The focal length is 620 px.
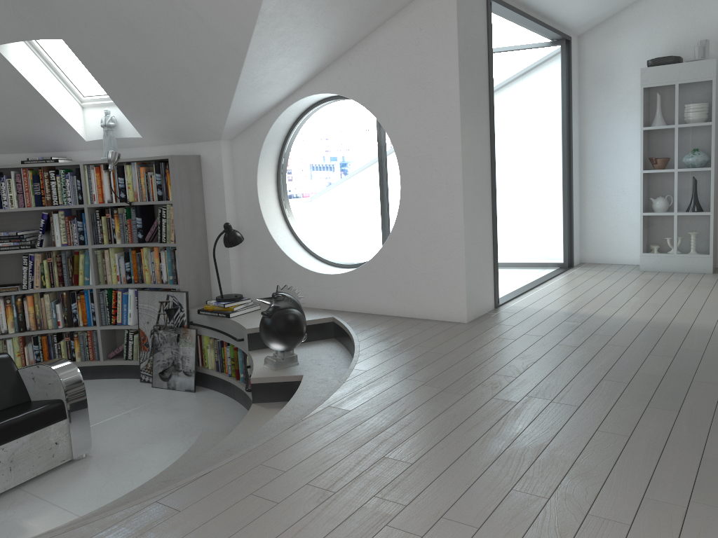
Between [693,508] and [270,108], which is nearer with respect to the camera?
[693,508]

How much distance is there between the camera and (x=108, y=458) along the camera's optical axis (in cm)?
417

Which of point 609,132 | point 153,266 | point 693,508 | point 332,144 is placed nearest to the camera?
point 693,508

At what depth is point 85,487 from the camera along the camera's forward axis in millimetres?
3773

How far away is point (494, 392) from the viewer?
3081 mm

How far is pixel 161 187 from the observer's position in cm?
553

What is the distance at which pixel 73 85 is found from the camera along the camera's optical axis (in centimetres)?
561

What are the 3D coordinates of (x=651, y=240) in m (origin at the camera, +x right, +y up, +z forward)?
(12.29, 0.41, 26.15)

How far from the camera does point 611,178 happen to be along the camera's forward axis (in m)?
6.67

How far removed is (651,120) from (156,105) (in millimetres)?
25218

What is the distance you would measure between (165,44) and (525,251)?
25.2m

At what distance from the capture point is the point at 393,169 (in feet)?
136

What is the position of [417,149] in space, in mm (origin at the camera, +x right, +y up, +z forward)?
(428, 738, 4546)

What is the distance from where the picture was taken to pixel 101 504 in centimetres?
357

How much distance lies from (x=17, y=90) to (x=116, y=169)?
1.00 metres

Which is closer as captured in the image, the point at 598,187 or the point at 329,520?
the point at 329,520

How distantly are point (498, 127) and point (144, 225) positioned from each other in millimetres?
24161

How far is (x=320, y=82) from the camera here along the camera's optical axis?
16.3 ft

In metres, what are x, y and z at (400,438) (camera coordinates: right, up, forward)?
(0.17, -0.79, 2.60)

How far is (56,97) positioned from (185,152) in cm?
117

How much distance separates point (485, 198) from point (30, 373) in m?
3.46

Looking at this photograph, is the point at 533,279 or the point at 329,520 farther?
the point at 533,279

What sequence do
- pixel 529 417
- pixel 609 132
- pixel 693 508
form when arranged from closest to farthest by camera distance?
pixel 693 508 → pixel 529 417 → pixel 609 132
